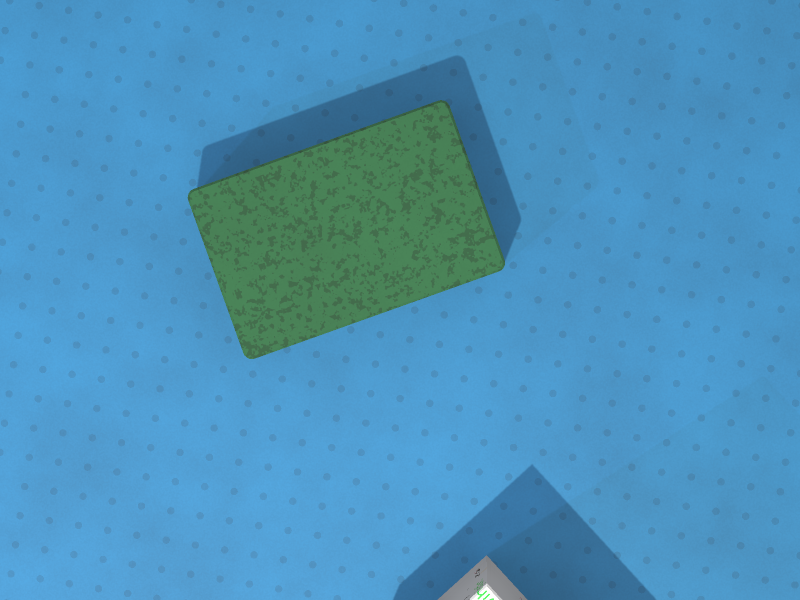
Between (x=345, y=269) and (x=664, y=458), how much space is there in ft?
0.504

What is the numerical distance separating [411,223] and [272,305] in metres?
0.064

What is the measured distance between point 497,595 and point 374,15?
24.2 cm

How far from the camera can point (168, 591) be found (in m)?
0.990

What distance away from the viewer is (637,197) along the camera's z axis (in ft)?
3.203

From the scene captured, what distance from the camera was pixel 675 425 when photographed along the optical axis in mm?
980

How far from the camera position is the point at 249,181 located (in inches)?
37.54

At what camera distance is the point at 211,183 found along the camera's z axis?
0.955m

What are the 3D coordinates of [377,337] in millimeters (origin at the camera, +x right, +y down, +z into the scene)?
(-9, 15, 982)

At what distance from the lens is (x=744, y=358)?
0.978m

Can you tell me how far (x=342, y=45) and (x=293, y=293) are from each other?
106 mm

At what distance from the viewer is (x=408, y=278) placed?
3.127 ft

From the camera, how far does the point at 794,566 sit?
981 millimetres

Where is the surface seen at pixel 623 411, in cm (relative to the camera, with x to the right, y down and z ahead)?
(9.2, 4.6, 98.0)

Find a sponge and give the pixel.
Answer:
(346, 229)
